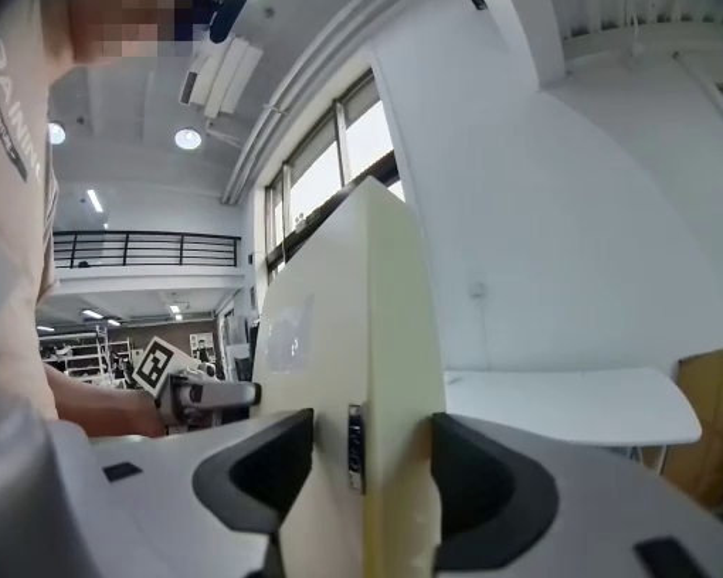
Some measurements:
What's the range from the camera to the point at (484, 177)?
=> about 113.7 cm
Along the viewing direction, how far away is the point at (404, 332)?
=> about 11.5 cm
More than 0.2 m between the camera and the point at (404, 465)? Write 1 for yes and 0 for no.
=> 0
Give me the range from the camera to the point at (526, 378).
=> about 83.3 cm
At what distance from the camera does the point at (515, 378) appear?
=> about 87.3 cm
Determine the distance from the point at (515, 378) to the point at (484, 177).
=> about 117.8 cm
